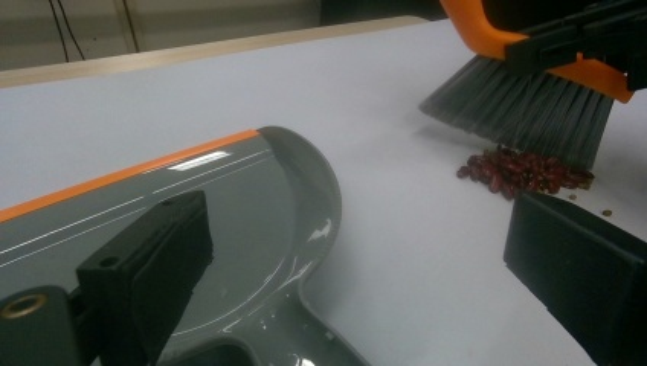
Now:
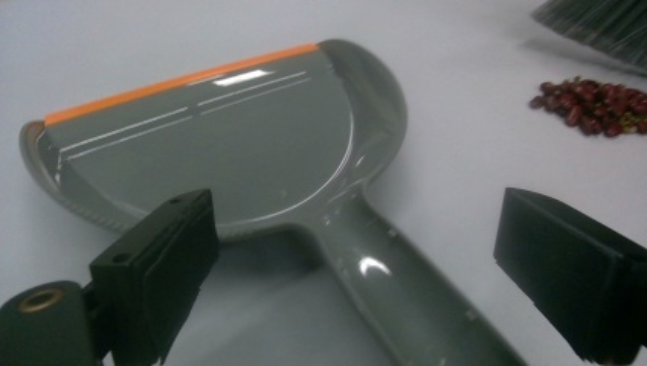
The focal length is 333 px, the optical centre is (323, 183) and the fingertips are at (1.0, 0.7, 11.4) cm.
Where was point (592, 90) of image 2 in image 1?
[507, 158]
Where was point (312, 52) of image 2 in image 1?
[254, 137]
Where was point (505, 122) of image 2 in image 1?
[438, 194]
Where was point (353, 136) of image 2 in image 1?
[294, 225]
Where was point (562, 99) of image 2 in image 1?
[483, 168]
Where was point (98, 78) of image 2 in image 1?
[34, 175]
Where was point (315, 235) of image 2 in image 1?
[248, 347]
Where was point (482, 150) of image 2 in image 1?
[420, 223]
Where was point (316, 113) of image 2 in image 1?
[260, 200]
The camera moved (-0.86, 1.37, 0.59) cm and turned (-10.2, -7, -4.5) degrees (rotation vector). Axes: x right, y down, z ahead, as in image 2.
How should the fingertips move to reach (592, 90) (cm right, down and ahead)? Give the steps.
Same point in image 1: (507, 158)
Lens distortion: small, but there's too little parallax to triangulate reliably
Estimated depth ≈ 22.6 cm
Right of the camera ≈ 18.5 cm
Down from the camera ≈ -6.4 cm
Offset = (right, down, depth) − fingertips = (18.5, -6.4, 22.6) − (1.0, 0.7, 11.4) = (17.5, -7.1, 11.2) cm
Would closing now pinch that exact spot? no
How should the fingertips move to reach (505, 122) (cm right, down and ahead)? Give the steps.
Same point in image 1: (438, 194)
Lens distortion: small
Without the rotation = (438, 194) rotated by (10.2, 7, 4.5) degrees = (488, 145)
Parallax in y = 145 − 122 = 23 px
Pixels from centre = 145 − 183 = -38 px
Depth = (focal length × move down − pixels from centre × move ahead) / parallax = (333 × 1.37 − (-38) × 0.59) / 23 = (456.21 − (-22.42)) / 23 = 478.63 / 23 = 20.8 cm
Right of the camera = (x − centre x) × depth / focal length = (505 − 323) × 20.8 / 333 = 11.4 cm
Down from the camera = (y − centre y) × depth / focal length = (122 − 183) × 20.8 / 333 = -3.8 cm
Offset = (right, down, depth) − fingertips = (11.4, -3.8, 20.8) − (1.0, 0.7, 11.4) = (10.4, -4.5, 9.4) cm
Would closing now pinch that exact spot? no
